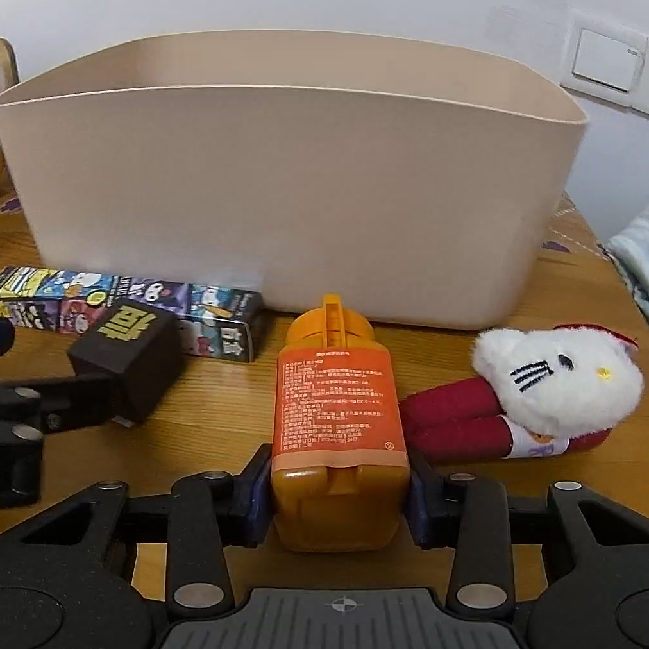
Which would be less likely to stick out past the edges of a small coaster if placed on it, the orange bottle at (x=339, y=467) or the beige bin at (x=396, y=175)?
the orange bottle
Would placing the beige bin at (x=396, y=175) require more free space than placing the orange bottle at (x=339, y=467)?
yes
Starting at the middle of the photo, does the path to the colourful long box at (x=225, y=322) head towards or away from the right border?
away from
To blur out the part of the colourful long box at (x=225, y=322) for privacy, which half of the image should I blur, right or left?
left
